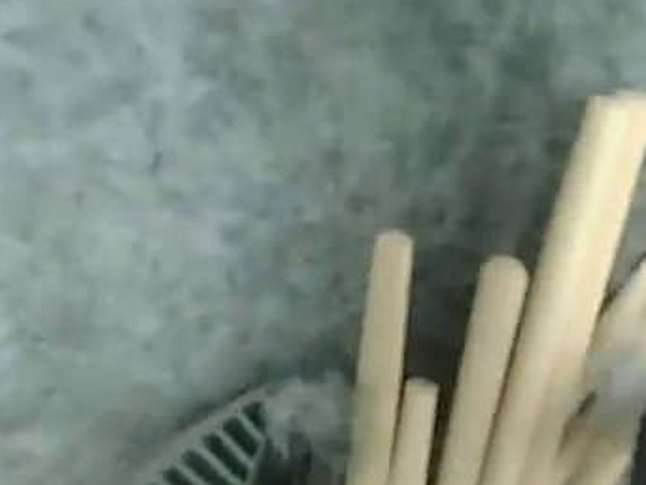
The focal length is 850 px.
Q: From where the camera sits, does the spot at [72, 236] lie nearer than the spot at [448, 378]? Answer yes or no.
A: yes
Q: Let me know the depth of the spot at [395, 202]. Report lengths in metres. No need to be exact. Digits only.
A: 0.11
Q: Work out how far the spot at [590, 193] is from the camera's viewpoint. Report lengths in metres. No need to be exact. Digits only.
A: 0.11
